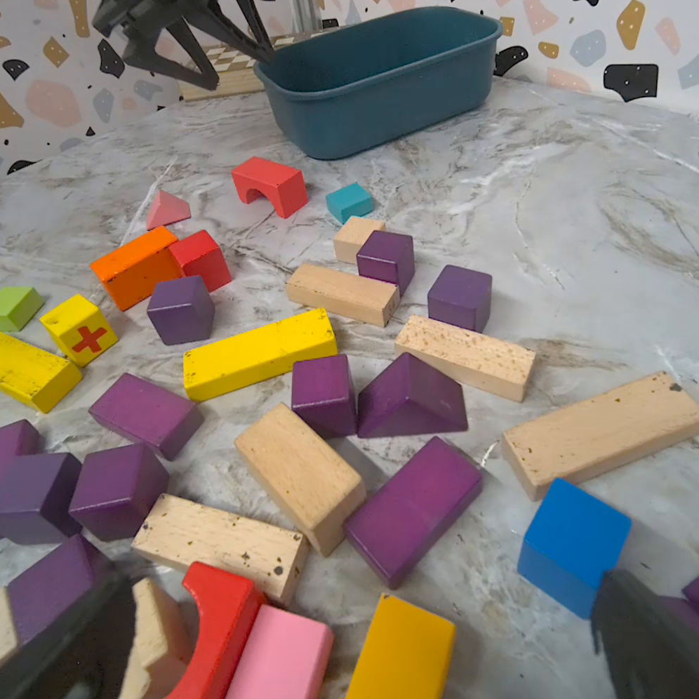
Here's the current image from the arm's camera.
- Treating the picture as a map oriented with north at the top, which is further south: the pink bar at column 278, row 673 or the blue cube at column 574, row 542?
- The pink bar.
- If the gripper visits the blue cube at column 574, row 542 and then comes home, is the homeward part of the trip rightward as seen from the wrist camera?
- No.
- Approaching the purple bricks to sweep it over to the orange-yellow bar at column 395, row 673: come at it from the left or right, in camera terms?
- Left.
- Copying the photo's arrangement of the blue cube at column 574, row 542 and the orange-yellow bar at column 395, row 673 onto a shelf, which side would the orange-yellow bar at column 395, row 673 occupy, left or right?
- Left.
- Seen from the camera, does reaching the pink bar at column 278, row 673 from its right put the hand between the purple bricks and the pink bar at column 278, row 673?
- No.
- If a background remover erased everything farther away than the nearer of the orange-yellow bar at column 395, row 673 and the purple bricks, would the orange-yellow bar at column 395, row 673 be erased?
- No.
